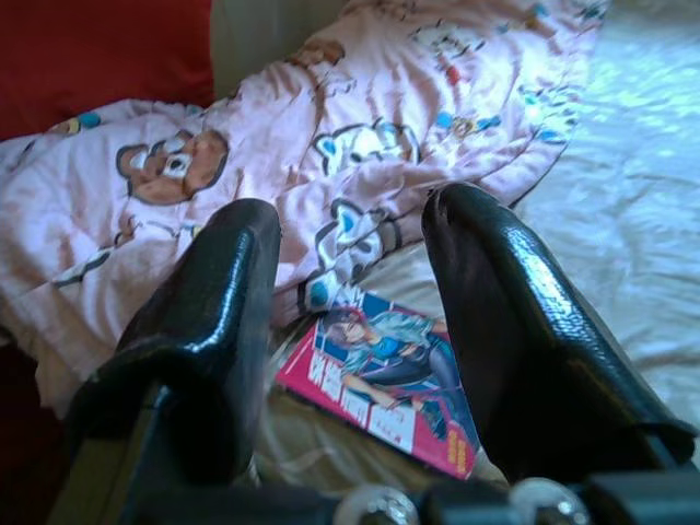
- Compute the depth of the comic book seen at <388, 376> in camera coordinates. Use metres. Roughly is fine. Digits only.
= 0.46
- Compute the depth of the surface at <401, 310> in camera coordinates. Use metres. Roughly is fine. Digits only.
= 0.52
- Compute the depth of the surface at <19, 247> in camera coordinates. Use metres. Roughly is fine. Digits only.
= 0.56
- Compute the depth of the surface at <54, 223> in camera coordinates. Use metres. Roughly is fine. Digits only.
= 0.60
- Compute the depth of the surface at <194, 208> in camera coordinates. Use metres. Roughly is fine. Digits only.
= 0.68
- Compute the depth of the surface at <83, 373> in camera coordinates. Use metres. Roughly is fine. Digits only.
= 0.49
